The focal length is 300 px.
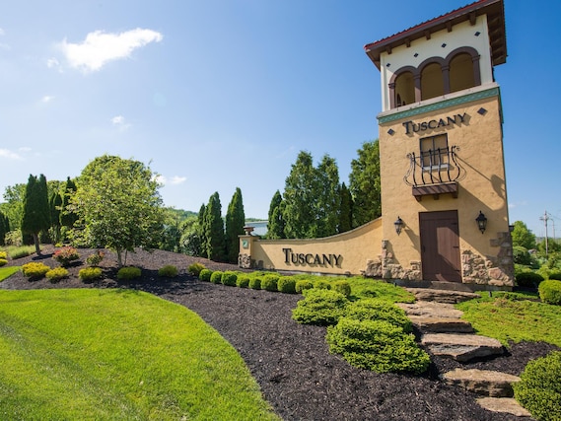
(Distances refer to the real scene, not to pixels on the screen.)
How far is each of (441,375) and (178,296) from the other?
6.83 meters

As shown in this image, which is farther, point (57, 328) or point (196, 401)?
point (57, 328)

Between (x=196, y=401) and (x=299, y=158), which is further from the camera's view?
(x=299, y=158)

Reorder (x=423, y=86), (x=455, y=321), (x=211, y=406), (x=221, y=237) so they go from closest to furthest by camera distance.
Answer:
(x=211, y=406) < (x=455, y=321) < (x=423, y=86) < (x=221, y=237)

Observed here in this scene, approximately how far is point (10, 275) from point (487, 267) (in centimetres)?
1809

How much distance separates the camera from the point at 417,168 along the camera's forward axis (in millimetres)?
10159

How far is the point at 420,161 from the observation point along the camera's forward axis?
1017 centimetres

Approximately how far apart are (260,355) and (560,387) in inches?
148

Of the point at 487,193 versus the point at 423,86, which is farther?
the point at 423,86

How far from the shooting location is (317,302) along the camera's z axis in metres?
6.39

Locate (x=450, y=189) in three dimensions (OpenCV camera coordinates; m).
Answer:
(5.11, -0.62, 9.25)

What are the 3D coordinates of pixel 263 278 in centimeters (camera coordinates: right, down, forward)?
(-54, 212, 924)

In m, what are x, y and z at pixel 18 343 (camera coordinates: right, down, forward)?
(-4.95, 2.52, 5.42)

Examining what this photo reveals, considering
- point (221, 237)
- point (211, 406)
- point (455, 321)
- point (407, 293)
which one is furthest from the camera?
point (221, 237)

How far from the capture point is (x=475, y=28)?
381 inches

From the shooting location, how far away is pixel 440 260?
965cm

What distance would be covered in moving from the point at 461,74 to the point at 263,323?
12.0 metres

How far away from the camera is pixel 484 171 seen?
30.0 feet

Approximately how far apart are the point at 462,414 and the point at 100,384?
4842 mm

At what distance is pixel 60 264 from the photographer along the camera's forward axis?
12.8 m

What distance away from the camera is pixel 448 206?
9.59m

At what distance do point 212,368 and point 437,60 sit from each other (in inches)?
449

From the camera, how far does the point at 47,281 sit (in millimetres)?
10986
